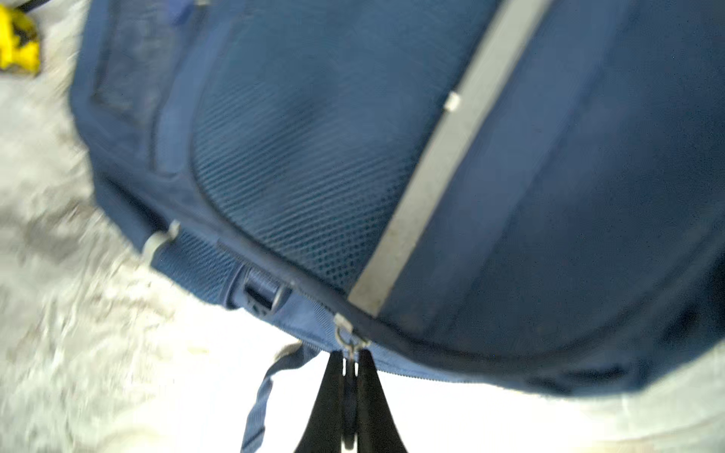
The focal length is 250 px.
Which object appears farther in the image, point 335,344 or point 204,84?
point 335,344

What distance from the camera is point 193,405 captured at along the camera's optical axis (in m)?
0.249

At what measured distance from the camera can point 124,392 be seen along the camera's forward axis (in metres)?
0.265

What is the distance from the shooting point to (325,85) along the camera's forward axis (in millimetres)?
87

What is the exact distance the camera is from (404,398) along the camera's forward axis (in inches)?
8.30

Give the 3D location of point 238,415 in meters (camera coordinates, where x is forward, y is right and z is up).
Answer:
(0.239, -0.108, -0.170)

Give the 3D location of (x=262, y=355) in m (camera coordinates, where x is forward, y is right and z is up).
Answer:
(0.238, -0.085, -0.116)

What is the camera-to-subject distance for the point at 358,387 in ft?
0.242

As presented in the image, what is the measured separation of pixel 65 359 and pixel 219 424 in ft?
0.660

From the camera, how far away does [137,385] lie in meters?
0.263

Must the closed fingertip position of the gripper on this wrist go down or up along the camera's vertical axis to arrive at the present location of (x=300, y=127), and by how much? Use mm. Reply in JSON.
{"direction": "up", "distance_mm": 82}

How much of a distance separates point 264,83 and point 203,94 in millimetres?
32

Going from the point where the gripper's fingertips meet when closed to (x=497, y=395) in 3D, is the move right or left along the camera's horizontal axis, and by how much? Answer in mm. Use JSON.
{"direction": "right", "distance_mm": 112}

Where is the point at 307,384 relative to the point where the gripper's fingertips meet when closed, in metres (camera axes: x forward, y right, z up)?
(0.133, -0.042, -0.085)

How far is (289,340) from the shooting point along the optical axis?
23.4cm

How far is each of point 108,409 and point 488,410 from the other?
374 mm

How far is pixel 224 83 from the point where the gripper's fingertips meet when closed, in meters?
0.116

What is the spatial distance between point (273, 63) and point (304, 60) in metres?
0.013

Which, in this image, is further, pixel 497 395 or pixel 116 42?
pixel 497 395

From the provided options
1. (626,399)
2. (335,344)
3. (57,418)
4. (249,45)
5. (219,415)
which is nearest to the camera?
(249,45)

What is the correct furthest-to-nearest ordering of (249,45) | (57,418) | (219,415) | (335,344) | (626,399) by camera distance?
1. (57,418)
2. (219,415)
3. (626,399)
4. (335,344)
5. (249,45)

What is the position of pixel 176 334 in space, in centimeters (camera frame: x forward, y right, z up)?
(25.7, -17.9, -10.6)

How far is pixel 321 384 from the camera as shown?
7.6cm

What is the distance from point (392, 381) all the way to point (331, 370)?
0.528ft

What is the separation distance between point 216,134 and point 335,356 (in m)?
0.091

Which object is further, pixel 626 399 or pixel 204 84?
pixel 626 399

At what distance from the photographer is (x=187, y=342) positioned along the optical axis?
0.254 m
